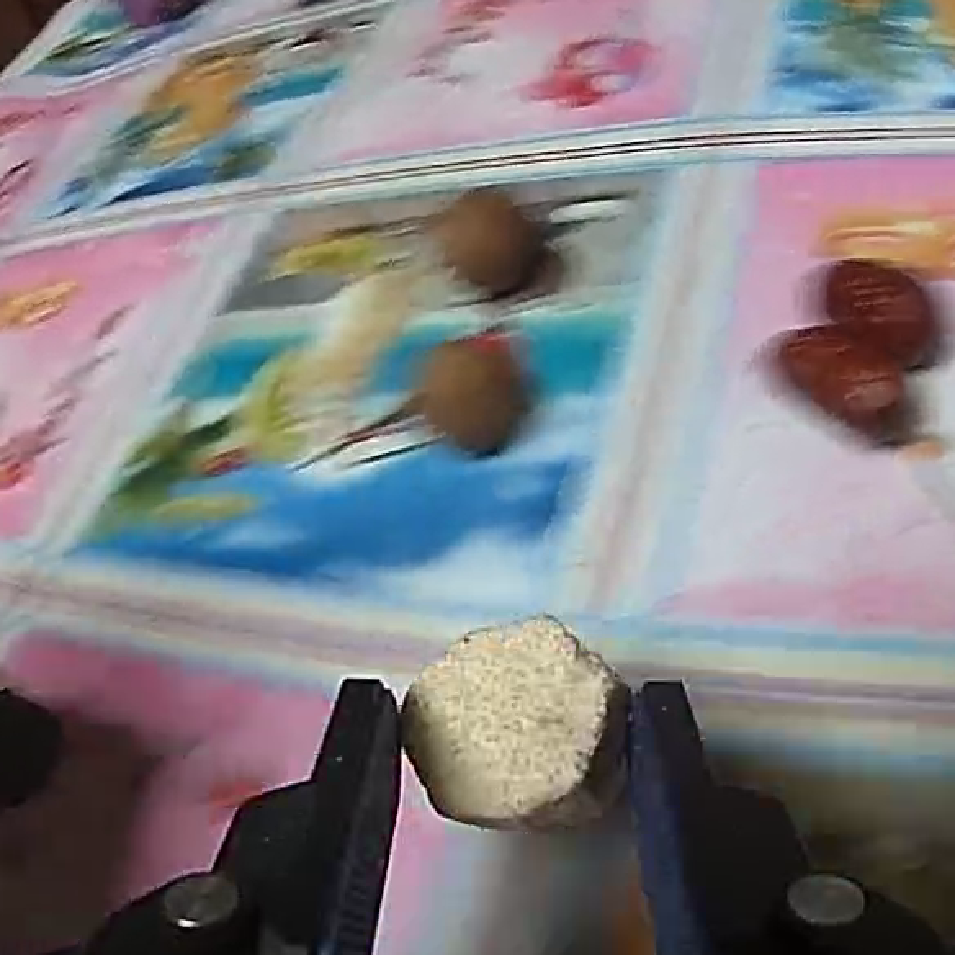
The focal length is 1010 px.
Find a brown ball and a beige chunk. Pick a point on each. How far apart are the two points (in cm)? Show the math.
Brown ball: at (483, 231), depth ≈ 21.6 cm
Beige chunk: at (519, 712), depth ≈ 11.2 cm
Gap in the image plane ≈ 7.7 cm
Depth gap = 21.6 - 11.2 = 10.4 cm
Total distance = √(gap in the image plane² + depth gap²) = √(7.7² + 10.4²) = 12.9 cm
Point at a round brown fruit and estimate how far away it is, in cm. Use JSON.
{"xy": [872, 298], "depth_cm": 17.0}
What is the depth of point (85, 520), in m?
0.224
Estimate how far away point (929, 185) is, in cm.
20.6
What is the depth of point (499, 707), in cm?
11.3
